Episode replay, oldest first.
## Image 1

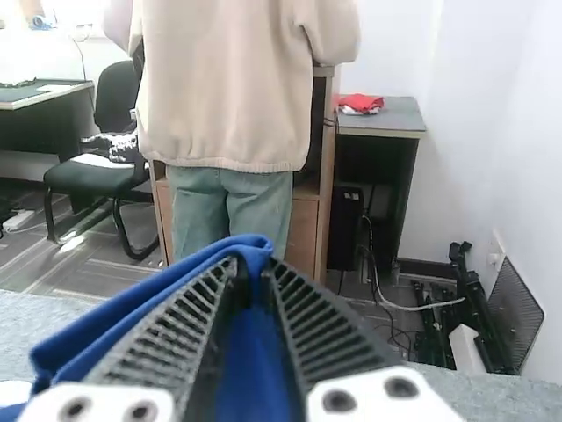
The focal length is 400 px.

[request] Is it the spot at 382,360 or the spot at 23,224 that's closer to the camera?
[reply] the spot at 382,360
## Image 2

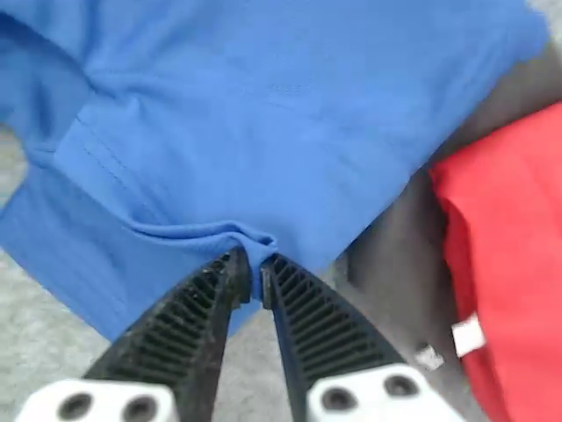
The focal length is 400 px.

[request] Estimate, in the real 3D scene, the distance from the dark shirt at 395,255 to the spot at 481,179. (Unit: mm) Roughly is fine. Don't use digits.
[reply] forty-nine millimetres
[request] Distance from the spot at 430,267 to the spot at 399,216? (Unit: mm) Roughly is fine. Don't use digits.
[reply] thirty millimetres
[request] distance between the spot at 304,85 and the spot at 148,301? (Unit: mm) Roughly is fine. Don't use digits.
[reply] one hundred thirteen millimetres
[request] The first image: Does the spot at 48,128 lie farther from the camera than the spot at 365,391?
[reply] yes
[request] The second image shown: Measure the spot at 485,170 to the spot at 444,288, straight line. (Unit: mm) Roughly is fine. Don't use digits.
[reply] sixty millimetres
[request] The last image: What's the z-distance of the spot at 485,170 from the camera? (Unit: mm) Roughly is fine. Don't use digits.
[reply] one hundred seventy-five millimetres
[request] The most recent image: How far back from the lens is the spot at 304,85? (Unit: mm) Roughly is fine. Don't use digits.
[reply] one hundred sixty-six millimetres
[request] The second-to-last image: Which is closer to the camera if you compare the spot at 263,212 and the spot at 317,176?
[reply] the spot at 263,212
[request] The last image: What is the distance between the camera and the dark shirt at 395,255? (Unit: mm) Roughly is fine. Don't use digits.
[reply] one hundred eighty-four millimetres
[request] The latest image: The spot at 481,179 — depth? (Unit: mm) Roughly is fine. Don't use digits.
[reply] one hundred seventy-two millimetres
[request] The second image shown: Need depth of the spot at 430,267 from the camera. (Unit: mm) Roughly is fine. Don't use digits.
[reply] one hundred ninety-one millimetres
